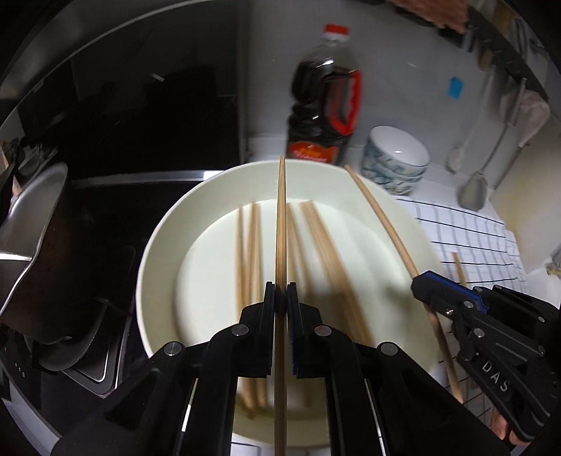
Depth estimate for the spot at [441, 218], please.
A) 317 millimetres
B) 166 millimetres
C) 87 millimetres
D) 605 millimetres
A) 317 millimetres

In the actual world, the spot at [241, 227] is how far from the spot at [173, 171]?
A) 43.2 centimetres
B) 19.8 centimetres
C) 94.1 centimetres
B) 19.8 centimetres

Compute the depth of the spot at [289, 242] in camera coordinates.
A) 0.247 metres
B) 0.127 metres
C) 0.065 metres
A) 0.247 metres

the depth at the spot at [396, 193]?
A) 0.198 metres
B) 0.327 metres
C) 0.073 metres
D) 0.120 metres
B) 0.327 metres

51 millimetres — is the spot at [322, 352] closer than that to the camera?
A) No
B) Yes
A) No

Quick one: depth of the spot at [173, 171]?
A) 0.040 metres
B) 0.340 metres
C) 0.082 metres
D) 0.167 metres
B) 0.340 metres

